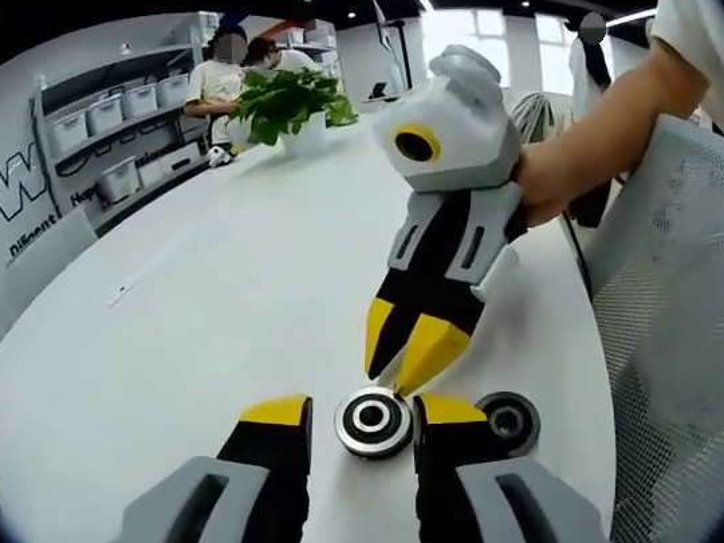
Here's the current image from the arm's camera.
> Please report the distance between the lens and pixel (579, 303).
192 millimeters
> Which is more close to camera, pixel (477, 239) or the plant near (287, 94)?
pixel (477, 239)
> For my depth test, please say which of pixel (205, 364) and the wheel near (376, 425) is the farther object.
pixel (205, 364)
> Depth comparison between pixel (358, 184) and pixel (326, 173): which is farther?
pixel (326, 173)
